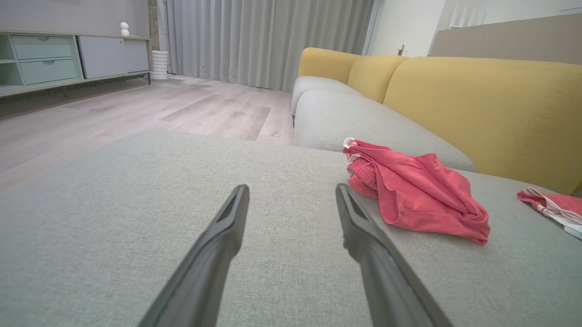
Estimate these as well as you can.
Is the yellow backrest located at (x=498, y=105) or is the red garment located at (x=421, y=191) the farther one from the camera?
The yellow backrest is farther.
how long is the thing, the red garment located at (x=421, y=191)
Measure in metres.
It's 0.159 m long.
